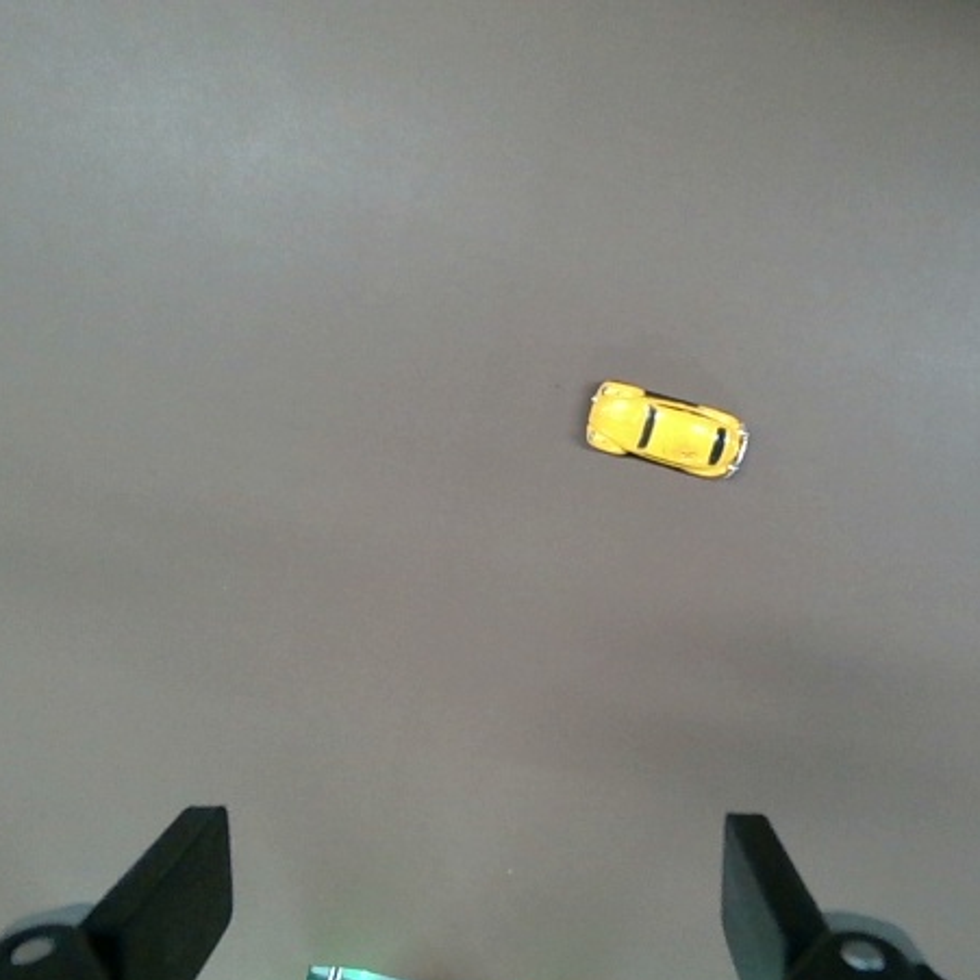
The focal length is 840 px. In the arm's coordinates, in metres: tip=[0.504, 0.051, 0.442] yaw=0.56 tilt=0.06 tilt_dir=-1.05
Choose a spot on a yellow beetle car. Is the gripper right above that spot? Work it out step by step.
Yellow beetle car: at (633, 422)
Spot straight below the gripper: (520, 495)
Offset right in the image ~ 0.078 m
Offset up in the image ~ 0.053 m
Image right, in the arm's axes = (cos(yaw), sin(yaw)) = (cos(0.56), sin(0.56)) = (0.847, 0.531)
Image up, in the arm's axes = (-sin(yaw), cos(yaw)) = (-0.531, 0.847)
Move = offset right * image right + offset up * image up = 0.078 * (0.847, 0.531) + 0.053 * (-0.531, 0.847) = (0.038, 0.086) m
Goal = tip + move = (0.504, 0.051) + (0.038, 0.086) = (0.542, 0.137) m
Length of the move = sqrt(0.038**2 + 0.086**2) = 0.094 m
Lined up (within 0.02 m)? 0.094 >= 0.02, so no
